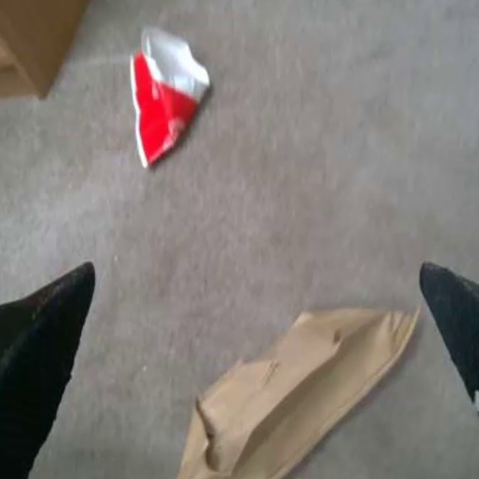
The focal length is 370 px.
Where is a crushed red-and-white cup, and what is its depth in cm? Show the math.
Location: (166, 103)
Edges: (132, 99), (206, 92)
Span in pixels = sqrt((206 - 132)^2 + (99 - 92)^2) = 74 px
Actual span ≈ 10.5 cm
Distance from the camera = focal length * actual span / span in pixels = 370 * 10.5 / 74 = 52.5 cm
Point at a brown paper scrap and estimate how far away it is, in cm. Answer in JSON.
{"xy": [292, 400], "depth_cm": 29.2}
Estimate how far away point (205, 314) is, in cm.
37.5
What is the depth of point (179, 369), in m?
0.361
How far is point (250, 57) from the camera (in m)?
0.503
